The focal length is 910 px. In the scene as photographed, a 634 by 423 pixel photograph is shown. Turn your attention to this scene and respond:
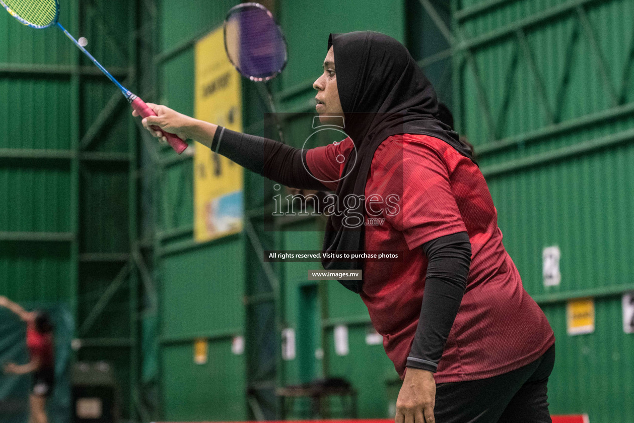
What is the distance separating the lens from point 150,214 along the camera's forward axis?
64.9ft

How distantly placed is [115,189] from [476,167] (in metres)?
18.2

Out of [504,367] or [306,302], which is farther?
[306,302]

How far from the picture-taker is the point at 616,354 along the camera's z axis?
9.00 meters

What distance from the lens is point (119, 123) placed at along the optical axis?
2000 cm

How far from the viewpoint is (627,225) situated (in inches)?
355

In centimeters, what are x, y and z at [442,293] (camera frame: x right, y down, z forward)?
(30, 20, 220)

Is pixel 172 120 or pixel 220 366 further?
pixel 220 366

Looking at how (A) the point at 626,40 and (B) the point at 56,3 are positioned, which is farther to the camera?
(A) the point at 626,40

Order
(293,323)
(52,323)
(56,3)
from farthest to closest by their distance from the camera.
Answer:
(52,323) → (293,323) → (56,3)

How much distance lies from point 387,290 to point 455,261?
0.28 metres

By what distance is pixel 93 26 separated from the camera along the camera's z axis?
20.0m

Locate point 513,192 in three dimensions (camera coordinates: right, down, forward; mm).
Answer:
(2259, -214, 10420)

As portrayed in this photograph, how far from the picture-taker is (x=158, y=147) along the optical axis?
19450mm

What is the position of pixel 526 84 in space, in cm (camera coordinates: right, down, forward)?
(240, -145, 1036)

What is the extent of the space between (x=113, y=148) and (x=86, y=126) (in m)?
0.75

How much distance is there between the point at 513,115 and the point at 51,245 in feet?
38.6

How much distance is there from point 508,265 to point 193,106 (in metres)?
15.7

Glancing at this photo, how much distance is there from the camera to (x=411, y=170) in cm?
234

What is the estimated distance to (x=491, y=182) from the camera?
35.3 feet

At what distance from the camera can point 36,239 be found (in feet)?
62.0

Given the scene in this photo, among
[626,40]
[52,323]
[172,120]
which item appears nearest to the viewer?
[172,120]

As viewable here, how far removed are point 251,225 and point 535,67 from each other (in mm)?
6763
